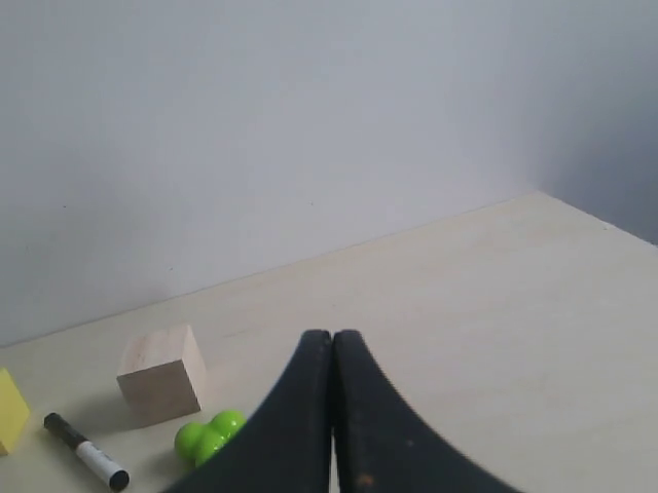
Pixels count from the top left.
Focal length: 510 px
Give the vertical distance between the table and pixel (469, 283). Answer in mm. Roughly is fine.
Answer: 0
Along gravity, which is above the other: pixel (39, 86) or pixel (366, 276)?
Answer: pixel (39, 86)
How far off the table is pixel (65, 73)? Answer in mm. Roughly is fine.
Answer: 309
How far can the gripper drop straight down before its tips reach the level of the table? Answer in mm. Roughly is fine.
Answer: 229
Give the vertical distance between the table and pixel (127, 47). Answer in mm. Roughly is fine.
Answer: 321
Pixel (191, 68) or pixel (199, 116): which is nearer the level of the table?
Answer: pixel (199, 116)
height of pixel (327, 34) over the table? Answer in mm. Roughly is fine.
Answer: 285
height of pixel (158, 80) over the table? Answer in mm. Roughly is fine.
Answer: 278
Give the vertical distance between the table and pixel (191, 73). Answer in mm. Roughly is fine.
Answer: 278
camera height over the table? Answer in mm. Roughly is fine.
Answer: 304
